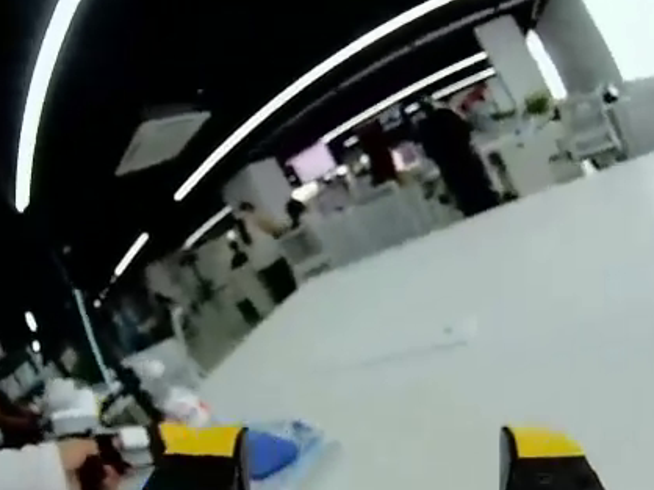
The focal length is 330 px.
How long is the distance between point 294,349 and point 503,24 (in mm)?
6030

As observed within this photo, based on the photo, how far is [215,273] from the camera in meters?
4.948

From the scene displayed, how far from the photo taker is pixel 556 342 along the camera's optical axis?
0.286 metres

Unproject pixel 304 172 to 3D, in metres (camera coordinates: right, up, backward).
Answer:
(-0.279, 0.865, -3.917)

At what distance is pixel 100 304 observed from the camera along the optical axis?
14.386 feet

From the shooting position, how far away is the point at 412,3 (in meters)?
3.252

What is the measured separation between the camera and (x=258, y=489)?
0.296 m

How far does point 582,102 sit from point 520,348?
3.054 metres

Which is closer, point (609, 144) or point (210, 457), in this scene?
point (210, 457)

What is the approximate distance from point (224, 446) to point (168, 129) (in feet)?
11.719

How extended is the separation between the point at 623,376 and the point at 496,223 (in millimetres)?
610

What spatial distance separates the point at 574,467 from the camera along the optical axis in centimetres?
5.6

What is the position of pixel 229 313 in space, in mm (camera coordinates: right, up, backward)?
(-1522, -1025, -4880)

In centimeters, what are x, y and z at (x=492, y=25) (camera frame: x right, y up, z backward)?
(260.3, 383.9, -420.3)

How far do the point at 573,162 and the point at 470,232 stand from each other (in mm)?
2638

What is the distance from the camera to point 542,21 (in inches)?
142.45

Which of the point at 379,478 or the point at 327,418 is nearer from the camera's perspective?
the point at 379,478

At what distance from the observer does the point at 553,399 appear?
223 mm

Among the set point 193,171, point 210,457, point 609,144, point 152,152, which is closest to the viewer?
point 210,457

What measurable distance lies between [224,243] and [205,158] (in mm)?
1344

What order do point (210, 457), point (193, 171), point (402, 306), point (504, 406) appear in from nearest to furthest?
point (210, 457)
point (504, 406)
point (402, 306)
point (193, 171)

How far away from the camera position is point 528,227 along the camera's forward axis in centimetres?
61.6

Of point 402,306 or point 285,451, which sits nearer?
point 285,451
